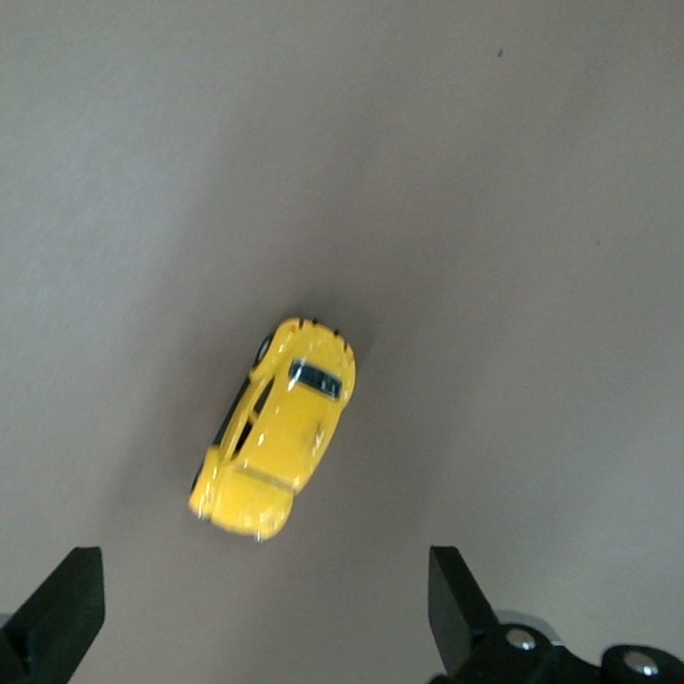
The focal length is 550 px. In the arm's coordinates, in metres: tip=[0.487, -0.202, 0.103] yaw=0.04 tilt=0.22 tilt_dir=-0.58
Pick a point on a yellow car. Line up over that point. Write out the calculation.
Yellow car: pixel (271, 442)
Spot straight below the gripper: (245, 455)
Offset right in the image ≈ 0.011 m
Offset up in the image ≈ 0.006 m
Image right, in the arm's axes = (cos(yaw), sin(yaw)) = (cos(0.04), sin(0.04)) = (0.999, 0.040)
Image up, in the arm's axes = (-sin(yaw), cos(yaw)) = (-0.040, 0.999)
Move = offset right × image right + offset up × image up = 0.011 × (0.999, 0.040) + 0.006 × (-0.040, 0.999) = (0.011, 0.006) m
New position = tip + move = (0.487, -0.202) + (0.011, 0.006) = (0.498, -0.196) m
Distance to move = √(0.011² + 0.006²) = 0.013 m
Lined up already (within 0.02 m)? 0.013 < 0.02, so yes
